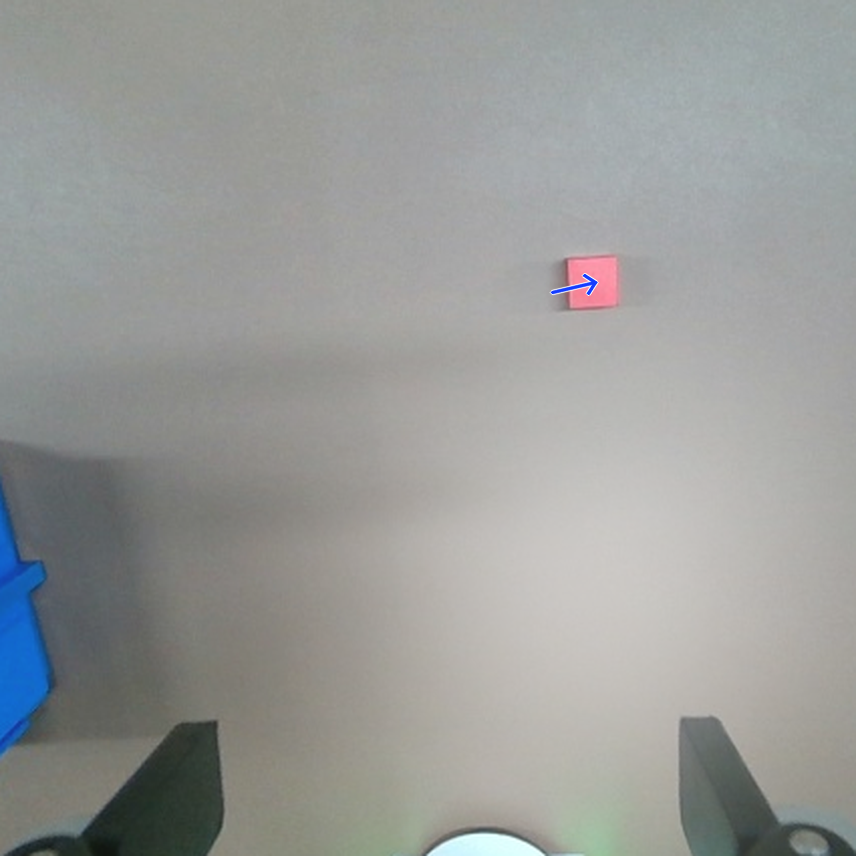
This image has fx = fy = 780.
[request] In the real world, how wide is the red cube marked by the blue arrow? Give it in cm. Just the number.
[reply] 3.9
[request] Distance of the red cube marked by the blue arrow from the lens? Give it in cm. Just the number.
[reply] 55.7
